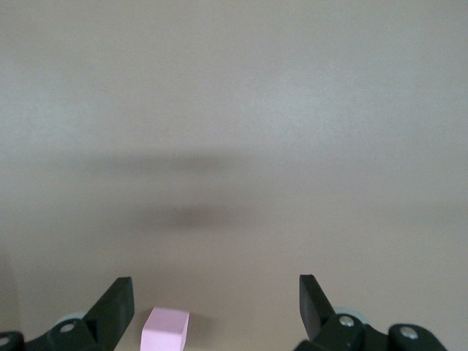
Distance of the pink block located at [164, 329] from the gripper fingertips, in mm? ~350 mm.
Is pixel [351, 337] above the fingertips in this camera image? No.
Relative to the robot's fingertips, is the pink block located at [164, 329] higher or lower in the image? Lower.
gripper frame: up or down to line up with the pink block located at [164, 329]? Down.
